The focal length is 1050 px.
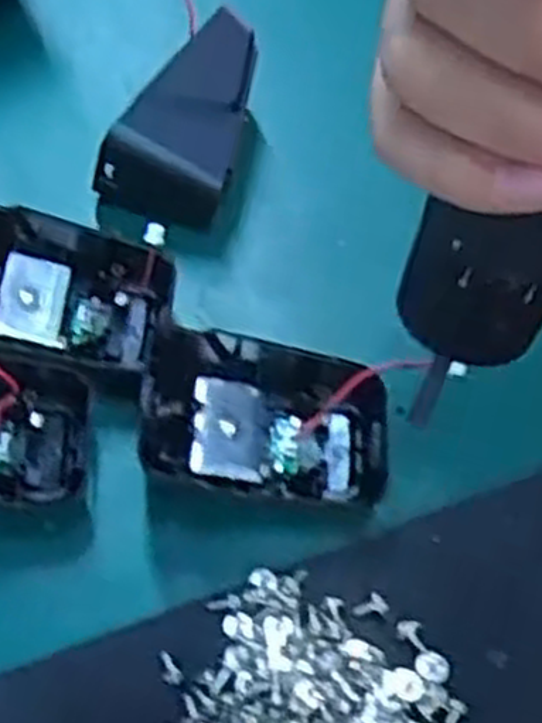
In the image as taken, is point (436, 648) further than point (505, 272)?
Yes

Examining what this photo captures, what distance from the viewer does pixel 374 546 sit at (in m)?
0.299

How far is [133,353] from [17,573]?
7.3 centimetres

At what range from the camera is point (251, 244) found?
1.123 feet

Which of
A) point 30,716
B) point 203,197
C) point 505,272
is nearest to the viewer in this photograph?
point 505,272

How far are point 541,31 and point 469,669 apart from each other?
0.583ft

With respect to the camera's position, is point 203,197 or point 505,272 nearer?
point 505,272

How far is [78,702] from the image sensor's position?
27.7 cm

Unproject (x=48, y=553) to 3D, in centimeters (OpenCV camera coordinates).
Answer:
(-6.3, 5.4, 29.7)

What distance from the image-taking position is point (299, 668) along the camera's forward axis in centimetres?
28.3

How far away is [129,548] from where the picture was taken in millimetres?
301

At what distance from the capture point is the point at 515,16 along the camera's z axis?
17.3 cm

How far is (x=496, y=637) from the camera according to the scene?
29.4 centimetres

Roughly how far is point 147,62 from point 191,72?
0.060m

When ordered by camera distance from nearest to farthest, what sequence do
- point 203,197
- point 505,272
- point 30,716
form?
point 505,272, point 30,716, point 203,197

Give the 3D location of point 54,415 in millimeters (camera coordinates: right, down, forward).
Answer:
(-64, 16, 306)

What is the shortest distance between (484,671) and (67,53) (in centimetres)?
25.0

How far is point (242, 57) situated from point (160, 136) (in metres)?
0.043

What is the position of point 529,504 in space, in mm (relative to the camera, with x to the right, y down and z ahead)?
(70, 39, 304)

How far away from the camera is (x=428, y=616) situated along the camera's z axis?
0.294 m

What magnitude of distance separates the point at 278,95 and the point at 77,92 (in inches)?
2.87

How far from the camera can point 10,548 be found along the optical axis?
29.5 centimetres

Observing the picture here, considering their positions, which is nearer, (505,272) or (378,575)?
(505,272)
